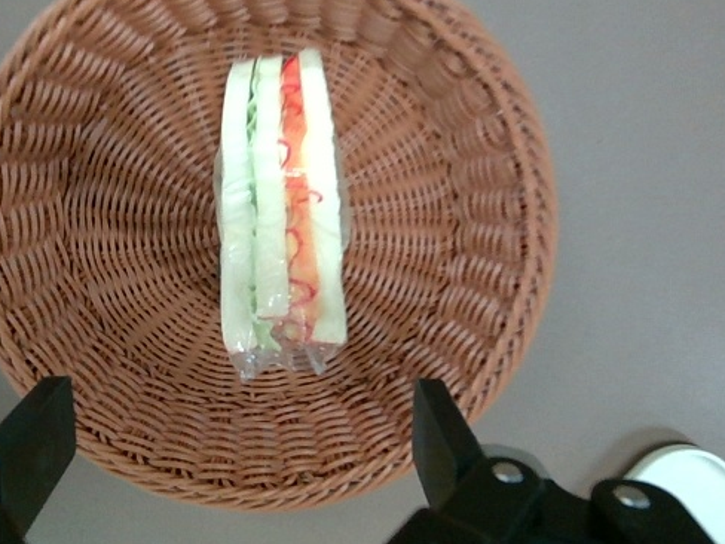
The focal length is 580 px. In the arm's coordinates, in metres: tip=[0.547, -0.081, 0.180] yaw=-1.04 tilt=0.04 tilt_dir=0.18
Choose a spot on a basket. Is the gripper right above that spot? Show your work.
Basket: pixel (89, 243)
Spot straight below the gripper: (254, 331)
Offset right in the image ~ -0.097 m
Offset up in the image ~ 0.011 m
Image right, in the arm's axes = (cos(yaw), sin(yaw)) = (cos(-1.04), sin(-1.04)) = (0.506, -0.862)
Image up, in the arm's axes = (-sin(yaw), cos(yaw)) = (0.862, 0.506)
Move = offset right * image right + offset up * image up = -0.097 * (0.506, -0.862) + 0.011 * (0.862, 0.506) = (-0.040, 0.089) m
New position = tip + move = (0.547, -0.081) + (-0.040, 0.089) = (0.507, 0.008) m
Distance to move = sqrt((-0.040)**2 + 0.089**2) = 0.098 m
Lined up (within 0.02 m)? 0.098 >= 0.02, so no
